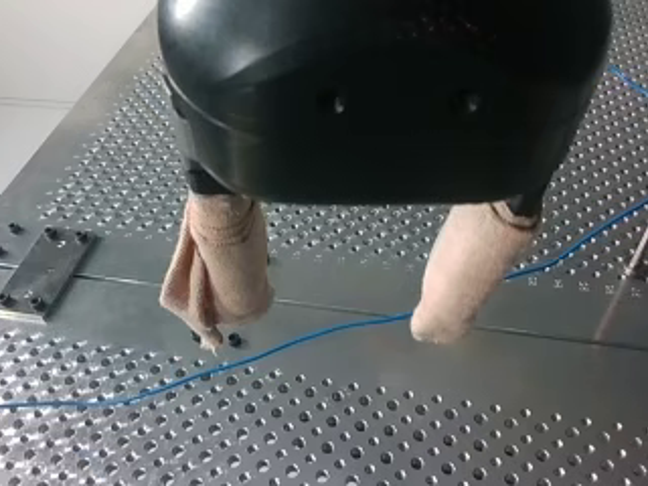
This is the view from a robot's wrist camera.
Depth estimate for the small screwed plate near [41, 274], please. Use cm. 53.0 centimetres
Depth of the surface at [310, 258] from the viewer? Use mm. 539 millimetres
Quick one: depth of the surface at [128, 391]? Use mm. 450 millimetres
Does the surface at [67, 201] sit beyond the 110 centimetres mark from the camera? No
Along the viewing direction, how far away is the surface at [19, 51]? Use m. 1.836 metres
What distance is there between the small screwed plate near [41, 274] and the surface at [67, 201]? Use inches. 4.0 inches
